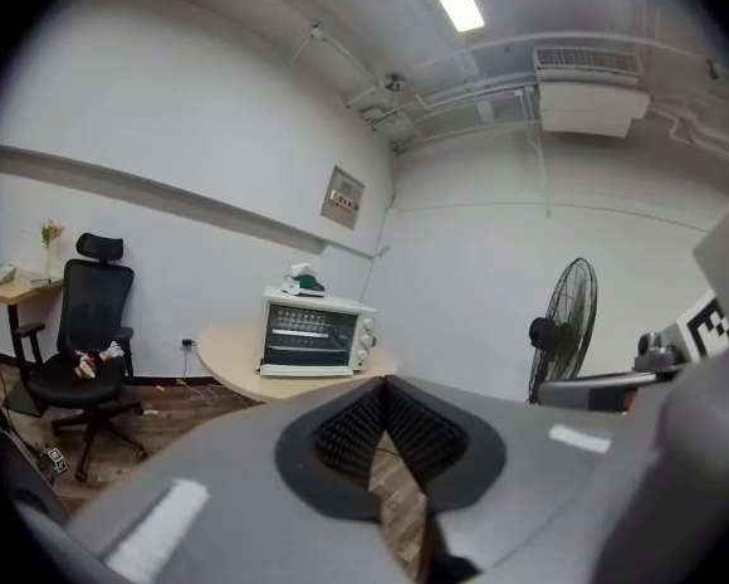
Q: distance camera the spot at pixel (x=433, y=327)
(in metres)
A: 1.69 metres
Q: The spot at pixel (x=489, y=275) is how far from the spot at pixel (x=240, y=140)? (in metres)
A: 2.24 metres
Q: Seen from the camera, which is farther off, the spot at pixel (x=240, y=140) or the spot at pixel (x=285, y=121)?
A: The spot at pixel (x=285, y=121)
